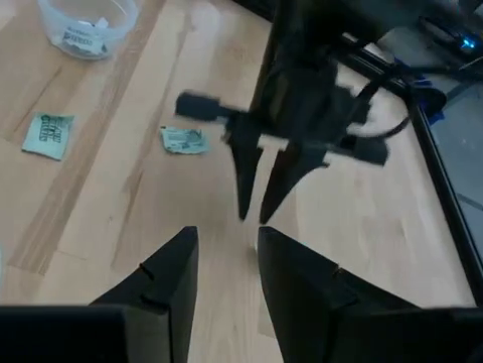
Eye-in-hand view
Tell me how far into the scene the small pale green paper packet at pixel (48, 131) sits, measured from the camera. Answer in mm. 301 millimetres
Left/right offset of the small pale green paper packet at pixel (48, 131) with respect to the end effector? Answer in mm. 146 millimetres to the left
